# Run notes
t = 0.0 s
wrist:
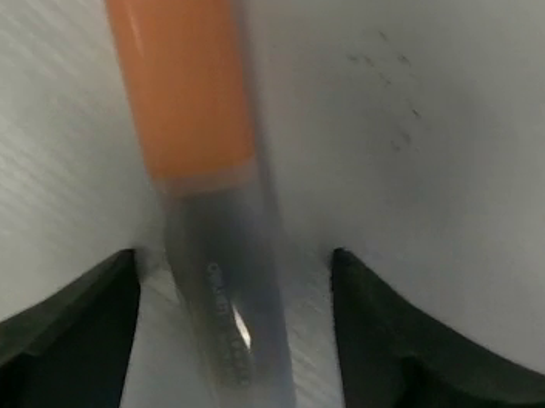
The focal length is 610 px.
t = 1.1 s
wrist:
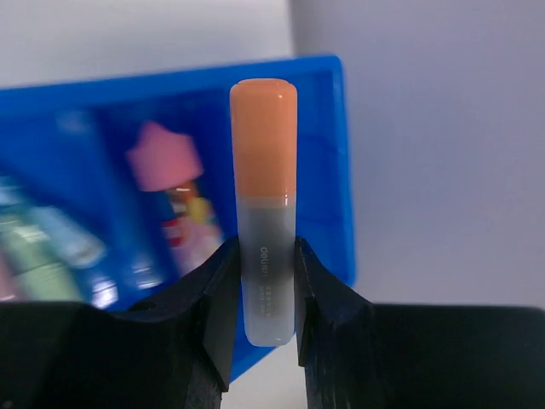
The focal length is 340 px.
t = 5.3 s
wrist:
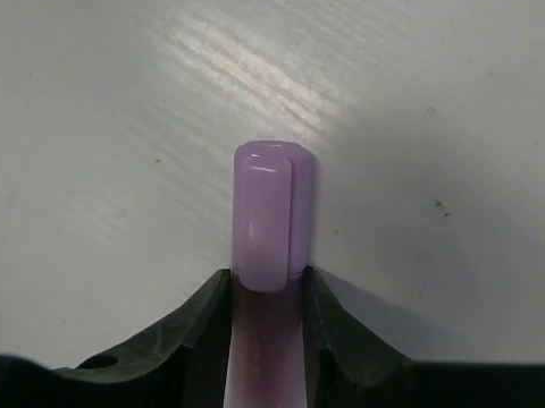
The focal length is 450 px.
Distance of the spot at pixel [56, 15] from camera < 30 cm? yes
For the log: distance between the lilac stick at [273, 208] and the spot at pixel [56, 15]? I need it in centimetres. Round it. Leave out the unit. 9
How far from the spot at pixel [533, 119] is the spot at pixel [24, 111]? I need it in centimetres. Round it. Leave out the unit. 16
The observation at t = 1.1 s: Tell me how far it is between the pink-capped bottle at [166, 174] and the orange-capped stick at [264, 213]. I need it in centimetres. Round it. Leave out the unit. 11
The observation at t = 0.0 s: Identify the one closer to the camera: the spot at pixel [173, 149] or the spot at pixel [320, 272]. spot at pixel [173, 149]
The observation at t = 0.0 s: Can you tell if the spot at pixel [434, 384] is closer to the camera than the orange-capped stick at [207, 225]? yes
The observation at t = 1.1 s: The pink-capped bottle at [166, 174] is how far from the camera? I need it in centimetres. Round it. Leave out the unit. 21
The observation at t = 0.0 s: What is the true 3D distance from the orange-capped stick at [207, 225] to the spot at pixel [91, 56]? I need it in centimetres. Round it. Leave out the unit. 4
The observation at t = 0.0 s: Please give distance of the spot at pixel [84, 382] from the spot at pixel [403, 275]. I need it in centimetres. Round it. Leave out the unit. 9
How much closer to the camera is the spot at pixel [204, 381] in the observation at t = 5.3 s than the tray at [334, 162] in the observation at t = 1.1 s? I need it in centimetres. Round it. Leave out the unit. 18
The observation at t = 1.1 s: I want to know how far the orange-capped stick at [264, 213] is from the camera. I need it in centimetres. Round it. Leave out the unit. 13
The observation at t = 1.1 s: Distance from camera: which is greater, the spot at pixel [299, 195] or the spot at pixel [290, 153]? spot at pixel [299, 195]
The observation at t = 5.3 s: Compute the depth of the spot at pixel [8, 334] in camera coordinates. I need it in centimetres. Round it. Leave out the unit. 16
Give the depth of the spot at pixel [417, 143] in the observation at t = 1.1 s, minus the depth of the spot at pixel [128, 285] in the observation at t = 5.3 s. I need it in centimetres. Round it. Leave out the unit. 14
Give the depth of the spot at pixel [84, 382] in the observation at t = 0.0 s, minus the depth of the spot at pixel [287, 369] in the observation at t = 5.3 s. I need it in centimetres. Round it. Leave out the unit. -5
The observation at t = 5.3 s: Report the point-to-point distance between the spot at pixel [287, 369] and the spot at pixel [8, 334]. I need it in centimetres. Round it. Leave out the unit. 10
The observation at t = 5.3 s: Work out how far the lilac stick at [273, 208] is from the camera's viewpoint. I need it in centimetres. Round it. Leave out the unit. 13
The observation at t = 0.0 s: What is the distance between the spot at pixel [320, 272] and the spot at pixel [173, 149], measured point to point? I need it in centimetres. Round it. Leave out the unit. 5
